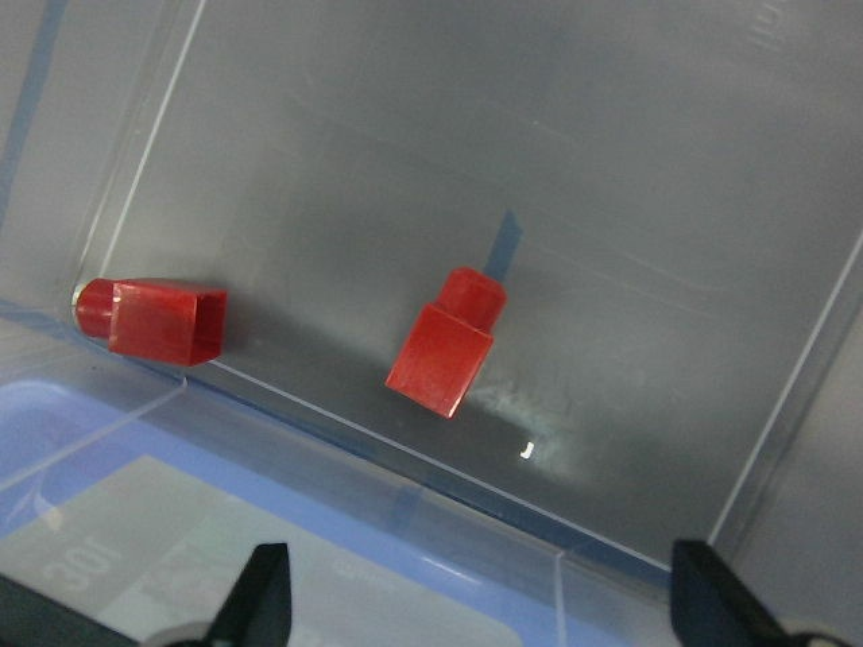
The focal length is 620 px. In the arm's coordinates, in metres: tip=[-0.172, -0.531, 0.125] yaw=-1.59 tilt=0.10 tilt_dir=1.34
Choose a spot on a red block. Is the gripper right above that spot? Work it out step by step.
Red block: at (159, 320)
Spot straight below the gripper: (489, 427)
Gap right in the image: about -0.137 m
Gap up in the image: about 0.052 m
Image right, in the arm's axes = (cos(yaw), sin(yaw)) = (cos(-1.59), sin(-1.59)) = (-0.019, -1.000)
Image up, in the arm's axes = (-sin(yaw), cos(yaw)) = (1.000, -0.019)
Move = gap right * image right + gap up * image up = -0.137 * (-0.019, -1.000) + 0.052 * (1.000, -0.019) = (0.055, 0.136) m
Target = tip + move = (-0.172, -0.531) + (0.055, 0.136) = (-0.117, -0.395) m
Length of the move = sqrt(0.055^2 + 0.136^2) = 0.147 m
Lined up (within 0.02 m)? 0.147 >= 0.02, so no
